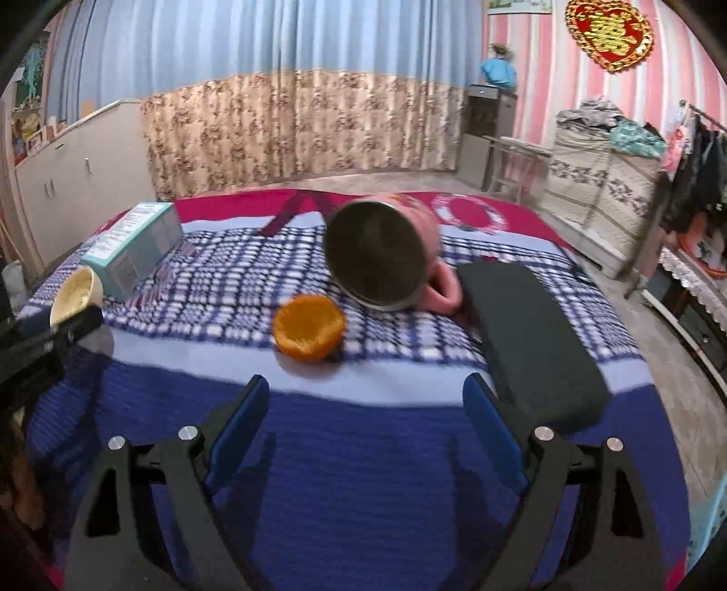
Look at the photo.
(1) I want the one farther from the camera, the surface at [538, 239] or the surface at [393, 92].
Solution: Probably the surface at [393, 92].
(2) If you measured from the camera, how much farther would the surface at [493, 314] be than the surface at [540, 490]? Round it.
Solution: Something like 5 in.
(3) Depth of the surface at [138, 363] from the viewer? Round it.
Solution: Somewhere near 6 in.
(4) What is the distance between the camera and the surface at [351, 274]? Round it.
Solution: Roughly 8 in.
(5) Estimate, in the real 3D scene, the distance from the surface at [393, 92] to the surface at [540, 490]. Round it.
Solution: It's about 104 in.
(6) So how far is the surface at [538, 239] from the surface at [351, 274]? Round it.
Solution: Straight line: 9 in.
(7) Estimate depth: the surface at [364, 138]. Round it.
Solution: Roughly 85 in.
